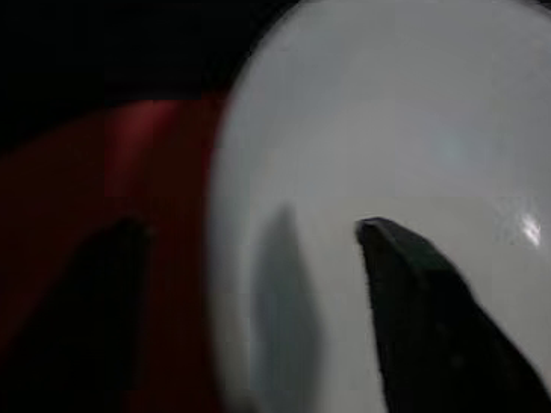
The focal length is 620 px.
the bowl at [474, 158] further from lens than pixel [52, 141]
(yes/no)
Yes.
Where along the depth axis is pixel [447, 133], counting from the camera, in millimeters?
172 mm.
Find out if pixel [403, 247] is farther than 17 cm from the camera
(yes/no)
No.
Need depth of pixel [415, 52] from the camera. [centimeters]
15.9 cm.
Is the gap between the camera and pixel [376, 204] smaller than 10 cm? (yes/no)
No.
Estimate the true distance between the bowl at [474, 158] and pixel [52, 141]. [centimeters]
11.5 cm.
